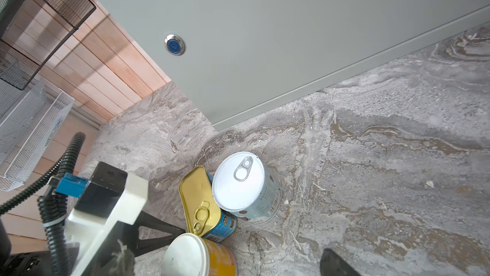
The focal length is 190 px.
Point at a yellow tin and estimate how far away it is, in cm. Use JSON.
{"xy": [211, 223], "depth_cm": 24.7}
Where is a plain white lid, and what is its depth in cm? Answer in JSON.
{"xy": [184, 267], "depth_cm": 20.7}
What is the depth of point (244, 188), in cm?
23.1
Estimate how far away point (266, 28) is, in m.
0.240
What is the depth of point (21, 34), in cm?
59.1
